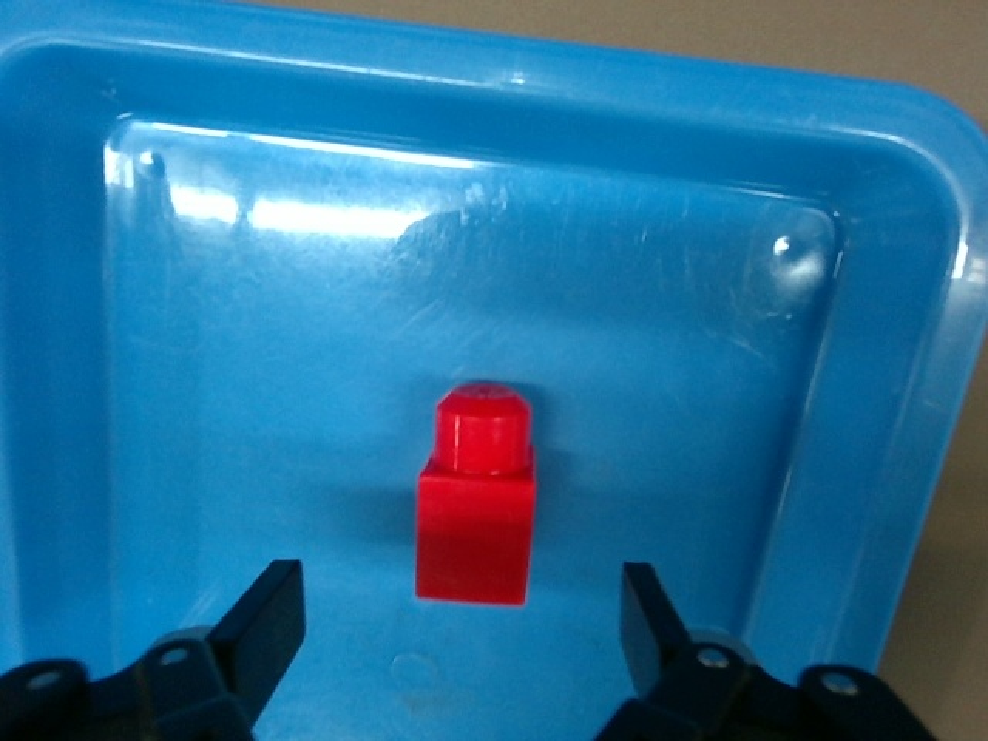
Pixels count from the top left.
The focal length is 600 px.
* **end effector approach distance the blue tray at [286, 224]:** 0.015 m
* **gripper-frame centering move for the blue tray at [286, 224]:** left by 0.050 m, up by 0.105 m
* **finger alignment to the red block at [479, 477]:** right by 0.005 m, up by 0.037 m
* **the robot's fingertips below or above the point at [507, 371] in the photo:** below
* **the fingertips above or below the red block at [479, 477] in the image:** below
